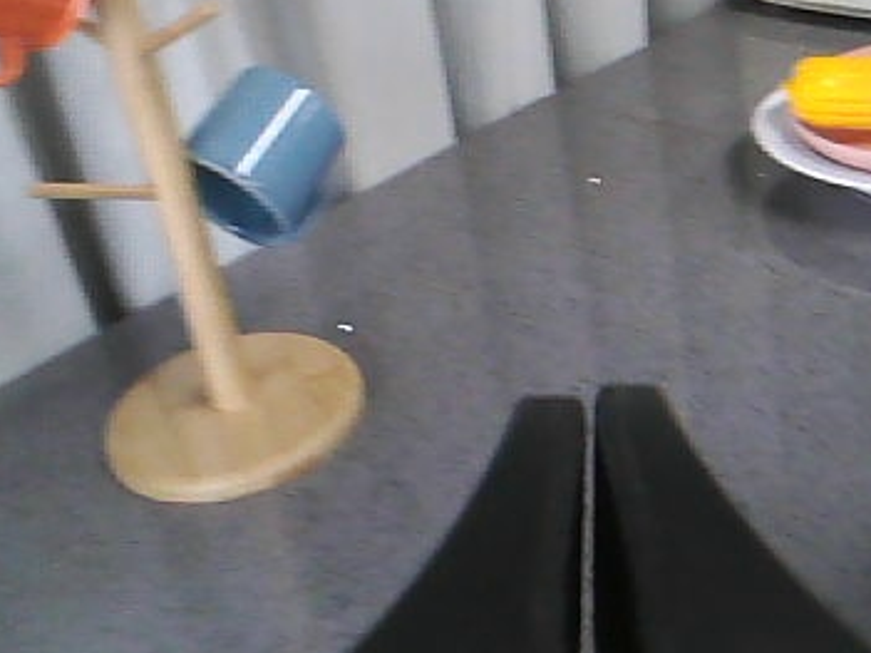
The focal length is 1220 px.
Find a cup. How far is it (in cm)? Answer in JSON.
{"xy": [264, 147], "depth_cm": 57.0}
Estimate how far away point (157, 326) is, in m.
0.682
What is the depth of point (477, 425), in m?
0.569
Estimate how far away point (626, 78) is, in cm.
94.8
